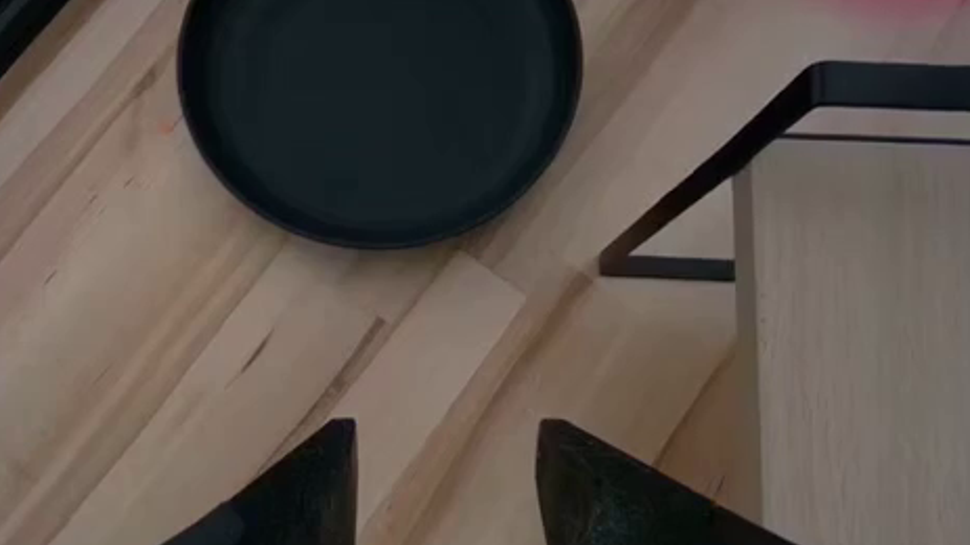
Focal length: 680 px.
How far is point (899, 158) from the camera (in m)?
0.19
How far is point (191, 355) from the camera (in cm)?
33.5
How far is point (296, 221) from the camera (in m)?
0.32
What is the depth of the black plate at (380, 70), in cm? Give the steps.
Actual size ≈ 18.9 cm
Edge pixels: (183, 101), (575, 101)
Size in pixels = 575 - 183 = 392 px
Distance = focal length · actual size / size in pixels = 680 · 18.9 / 392 = 32.8 cm
